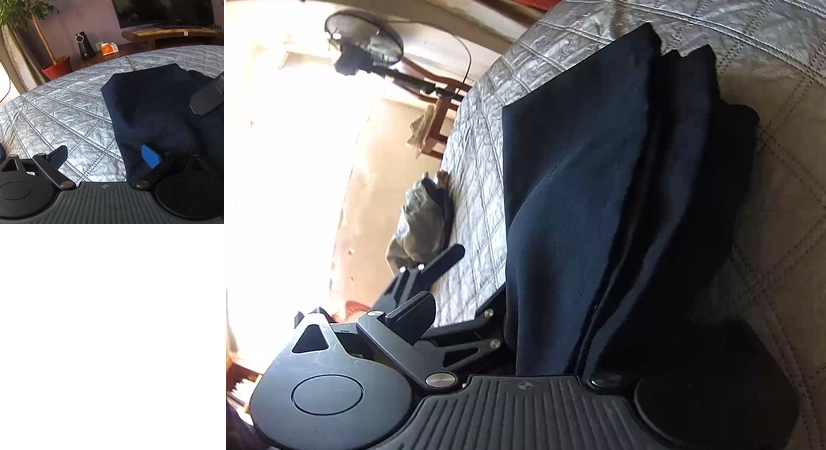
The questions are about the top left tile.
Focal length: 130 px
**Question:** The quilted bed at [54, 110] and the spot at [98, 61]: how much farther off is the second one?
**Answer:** 55.0 centimeters.

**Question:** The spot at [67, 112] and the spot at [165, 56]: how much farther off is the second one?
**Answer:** 8.8 centimeters.

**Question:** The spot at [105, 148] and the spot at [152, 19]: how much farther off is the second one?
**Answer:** 56.1 centimeters.

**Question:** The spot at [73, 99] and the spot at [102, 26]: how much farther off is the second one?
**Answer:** 66.4 centimeters.

